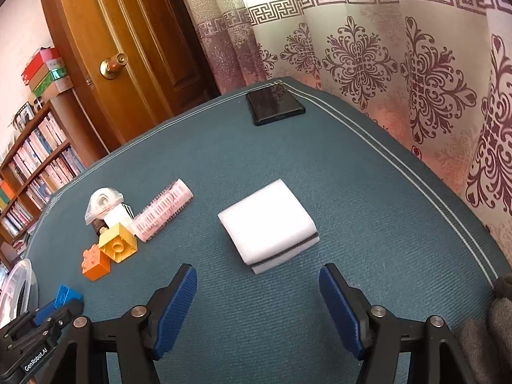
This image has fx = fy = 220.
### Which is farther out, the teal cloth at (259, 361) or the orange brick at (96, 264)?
The orange brick.

